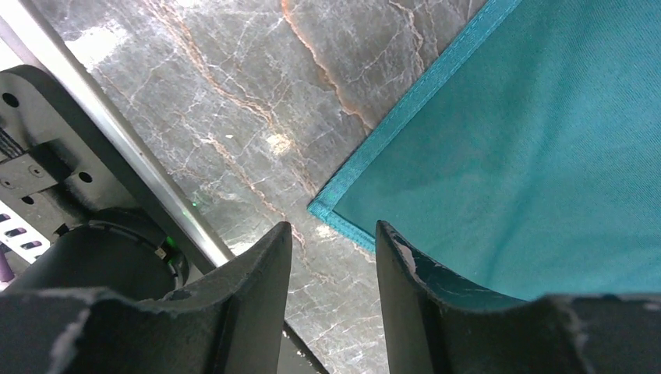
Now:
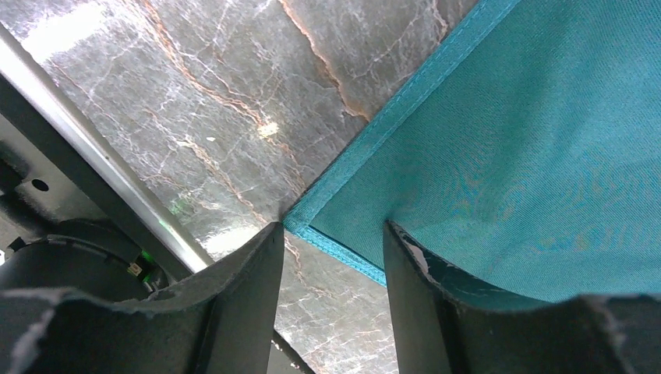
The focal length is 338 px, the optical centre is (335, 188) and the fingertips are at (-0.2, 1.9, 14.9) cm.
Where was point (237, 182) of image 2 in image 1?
[250, 174]
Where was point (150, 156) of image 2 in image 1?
[177, 152]
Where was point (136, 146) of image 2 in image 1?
[166, 144]
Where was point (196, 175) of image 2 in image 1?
[215, 169]
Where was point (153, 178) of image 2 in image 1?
[178, 172]
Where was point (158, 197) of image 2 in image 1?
[182, 189]
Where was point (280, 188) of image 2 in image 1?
[287, 179]
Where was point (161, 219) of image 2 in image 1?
[184, 209]
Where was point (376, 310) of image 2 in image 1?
[374, 295]
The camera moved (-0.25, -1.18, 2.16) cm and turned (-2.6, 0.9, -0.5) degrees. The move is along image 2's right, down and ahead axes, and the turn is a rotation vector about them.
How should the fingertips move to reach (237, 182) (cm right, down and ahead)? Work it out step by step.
In image 1: (250, 174)
Lens distortion: small
With the camera's turn undone = (250, 174) rotated by (2.6, -0.9, 0.5) degrees = (244, 158)
Disparity in y = 158 - 182 = -24 px
Pixels from centre = 158 - 188 = -30 px
Depth = (focal length × move down - pixels from centre × move ahead) / disparity = (338 × (-1.18) - (-30) × 2.16) / (-24) = (-398.84 - (-64.8)) / (-24) = -334.04 / (-24) = 13.9 cm
Right of the camera = (x - centre x) × depth / focal length = (237 - 335) × 13.9 / 338 = -4.0 cm
Down from the camera = (y - centre y) × depth / focal length = (182 - 188) × 13.9 / 338 = -0.2 cm
Offset = (right, down, depth) - fingertips = (-4.0, -0.2, 13.9) - (-0.2, 1.9, 14.9) = (-3.8, -2.1, -1.0) cm
Would the fingertips close on that exact spot? no
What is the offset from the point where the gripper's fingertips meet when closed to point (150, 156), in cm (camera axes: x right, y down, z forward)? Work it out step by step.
In image 1: (177, 152)
Lens distortion: small
With the camera's turn undone = (177, 152) rotated by (2.6, -0.9, 0.5) degrees = (170, 135)
Disparity in y = 135 - 156 = -21 px
Pixels from centre = 135 - 188 = -53 px
Depth = (focal length × move down - pixels from centre × move ahead) / disparity = (338 × (-1.18) - (-53) × 2.16) / (-21) = (-398.84 - (-114.48)) / (-21) = -284.36 / (-21) = 13.5 cm
Right of the camera = (x - centre x) × depth / focal length = (150 - 335) × 13.5 / 338 = -7.4 cm
Down from the camera = (y - centre y) × depth / focal length = (156 - 188) × 13.5 / 338 = -1.3 cm
Offset = (right, down, depth) - fingertips = (-7.4, -1.3, 13.5) - (-0.2, 1.9, 14.9) = (-7.2, -3.2, -1.4) cm
Would the fingertips close on that exact spot? no
